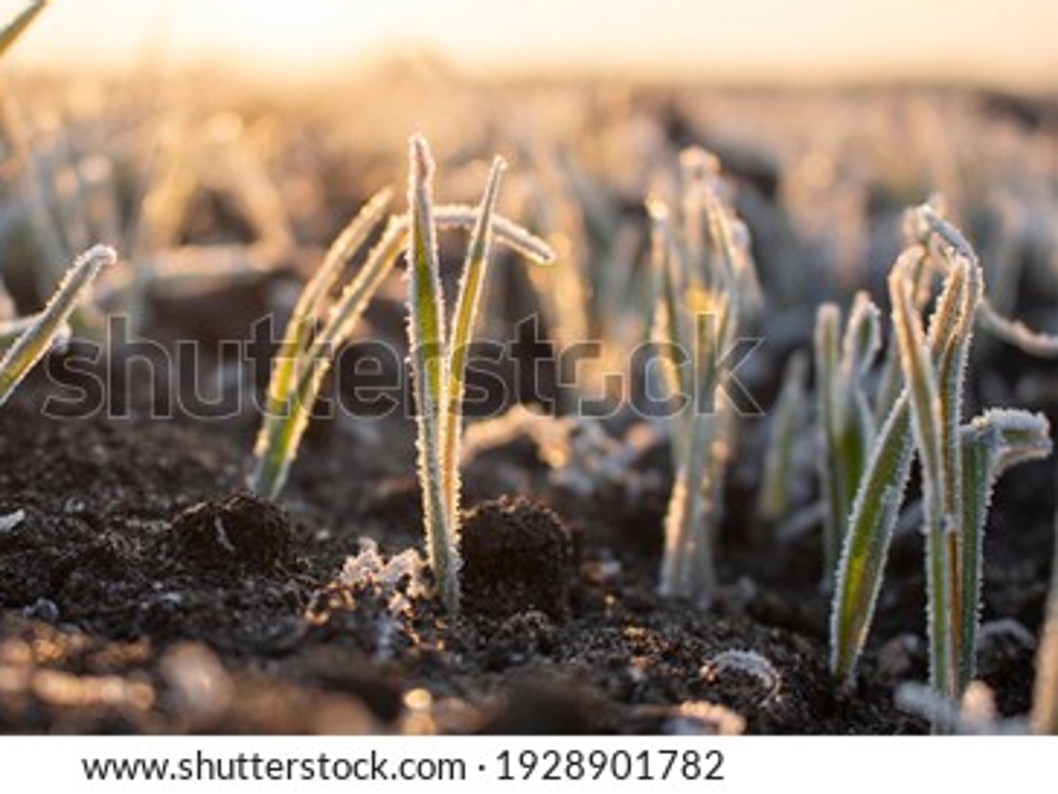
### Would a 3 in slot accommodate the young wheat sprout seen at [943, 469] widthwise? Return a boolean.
True

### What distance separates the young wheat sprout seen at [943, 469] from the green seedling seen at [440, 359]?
Roughly 3.7 in.

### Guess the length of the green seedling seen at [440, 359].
Maybe 3.4 in.

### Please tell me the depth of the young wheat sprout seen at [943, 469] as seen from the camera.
Approximately 16.0 in.

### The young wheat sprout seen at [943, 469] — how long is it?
close to 3.3 in

